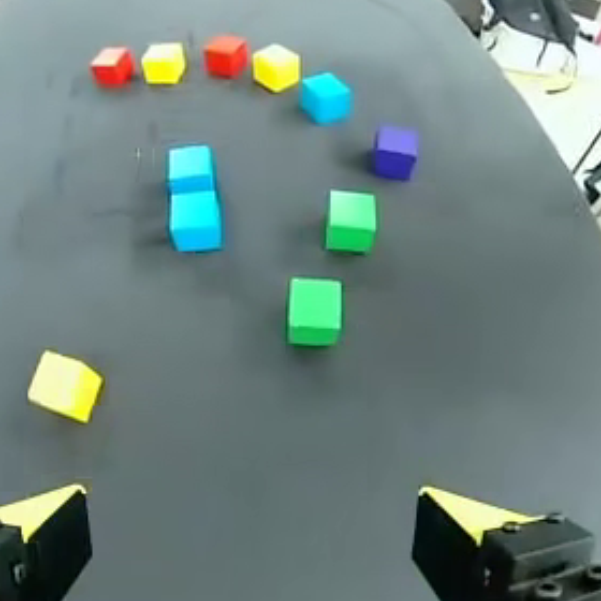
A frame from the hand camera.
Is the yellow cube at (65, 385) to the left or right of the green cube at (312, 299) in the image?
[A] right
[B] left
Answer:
B
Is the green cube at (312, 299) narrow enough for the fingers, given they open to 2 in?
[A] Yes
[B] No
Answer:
A
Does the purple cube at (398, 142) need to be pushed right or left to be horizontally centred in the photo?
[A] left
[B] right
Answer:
A
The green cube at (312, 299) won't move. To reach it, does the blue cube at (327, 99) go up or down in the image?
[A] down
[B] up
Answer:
A
